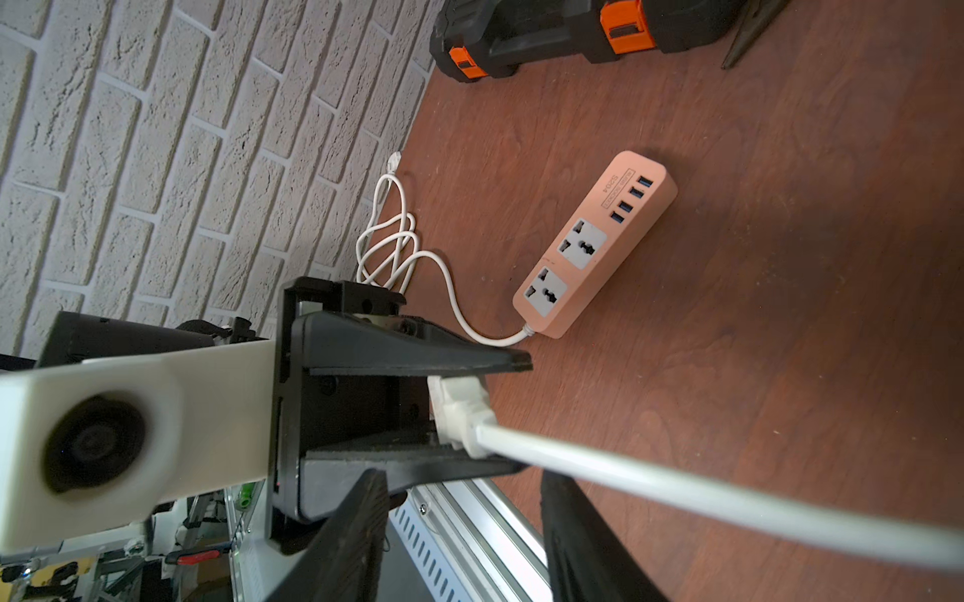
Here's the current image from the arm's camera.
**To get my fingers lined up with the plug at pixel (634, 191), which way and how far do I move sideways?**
Estimate: 13.2 centimeters to the right.

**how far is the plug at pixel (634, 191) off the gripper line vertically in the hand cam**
3.7 centimeters up in the tool frame.

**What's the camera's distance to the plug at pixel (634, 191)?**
The plug at pixel (634, 191) sits about 27.0 centimeters away.

